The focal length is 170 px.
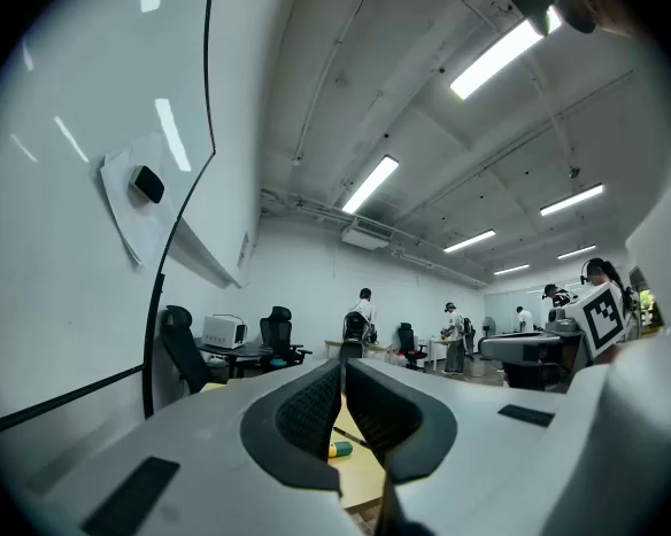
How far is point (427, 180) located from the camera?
2.628 m

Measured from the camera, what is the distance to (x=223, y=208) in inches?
51.27

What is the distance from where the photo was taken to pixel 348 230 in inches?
141.91

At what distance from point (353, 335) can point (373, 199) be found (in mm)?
2612

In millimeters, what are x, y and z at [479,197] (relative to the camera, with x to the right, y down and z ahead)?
(2984, -1487, 2851)

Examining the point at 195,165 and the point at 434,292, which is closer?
the point at 195,165

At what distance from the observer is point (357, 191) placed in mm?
2303

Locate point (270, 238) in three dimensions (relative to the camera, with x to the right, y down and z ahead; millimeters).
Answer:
(-1351, -628, 3477)

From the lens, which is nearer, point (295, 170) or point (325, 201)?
point (295, 170)

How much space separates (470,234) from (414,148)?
3473 mm

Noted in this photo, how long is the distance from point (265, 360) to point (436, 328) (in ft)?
15.253

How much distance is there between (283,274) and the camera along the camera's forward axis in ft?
11.096

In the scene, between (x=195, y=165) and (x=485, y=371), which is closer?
(x=195, y=165)

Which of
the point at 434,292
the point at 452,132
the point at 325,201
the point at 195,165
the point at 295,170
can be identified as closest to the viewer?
the point at 195,165

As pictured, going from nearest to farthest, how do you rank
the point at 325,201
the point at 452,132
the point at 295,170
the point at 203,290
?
the point at 203,290 < the point at 452,132 < the point at 295,170 < the point at 325,201

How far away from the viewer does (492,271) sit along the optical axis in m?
4.817

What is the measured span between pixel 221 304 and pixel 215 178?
184.0cm

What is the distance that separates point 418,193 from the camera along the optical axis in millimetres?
2961

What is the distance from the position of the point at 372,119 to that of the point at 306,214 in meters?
2.480

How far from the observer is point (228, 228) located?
1.552 m

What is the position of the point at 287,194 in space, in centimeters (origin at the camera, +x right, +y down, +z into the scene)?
(-84.7, -131.1, 291.2)

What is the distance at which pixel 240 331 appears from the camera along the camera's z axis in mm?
1454

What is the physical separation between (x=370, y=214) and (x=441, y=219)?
71.67 inches
